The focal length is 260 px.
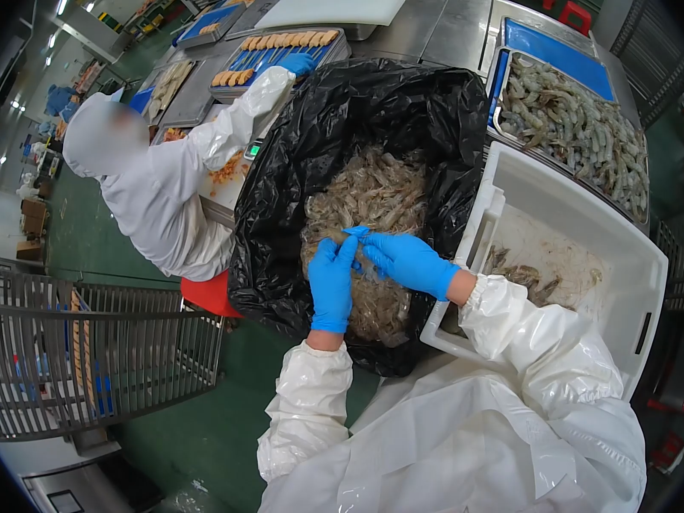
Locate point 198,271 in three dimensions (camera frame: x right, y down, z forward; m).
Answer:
(-0.523, 0.058, 0.858)

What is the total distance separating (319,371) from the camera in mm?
321

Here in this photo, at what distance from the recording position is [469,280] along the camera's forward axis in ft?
0.987

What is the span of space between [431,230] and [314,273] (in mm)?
215

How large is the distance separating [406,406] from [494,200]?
370 mm

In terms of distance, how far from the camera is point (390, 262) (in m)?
0.335

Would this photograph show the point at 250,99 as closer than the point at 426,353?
No

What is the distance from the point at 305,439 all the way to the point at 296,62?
88.9cm

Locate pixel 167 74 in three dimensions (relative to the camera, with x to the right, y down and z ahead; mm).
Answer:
(-1085, -1115, 1059)

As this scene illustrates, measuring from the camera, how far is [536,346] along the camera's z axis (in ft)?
0.805

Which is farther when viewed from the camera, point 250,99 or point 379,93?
point 250,99

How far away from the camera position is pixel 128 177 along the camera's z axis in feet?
1.526

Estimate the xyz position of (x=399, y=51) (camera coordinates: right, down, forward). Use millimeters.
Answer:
(215, -778, 757)

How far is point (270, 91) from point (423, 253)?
0.554m

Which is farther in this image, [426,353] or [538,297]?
[538,297]

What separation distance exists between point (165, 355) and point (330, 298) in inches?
45.13

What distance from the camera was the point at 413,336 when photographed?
0.414 meters

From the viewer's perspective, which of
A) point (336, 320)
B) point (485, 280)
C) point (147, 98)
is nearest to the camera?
point (485, 280)

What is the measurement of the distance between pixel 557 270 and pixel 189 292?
1361 millimetres

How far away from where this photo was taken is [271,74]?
0.558 m

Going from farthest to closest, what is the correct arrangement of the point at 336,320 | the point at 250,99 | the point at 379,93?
the point at 250,99 > the point at 379,93 > the point at 336,320

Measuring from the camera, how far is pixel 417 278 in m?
0.315

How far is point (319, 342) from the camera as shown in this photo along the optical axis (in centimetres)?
34.0
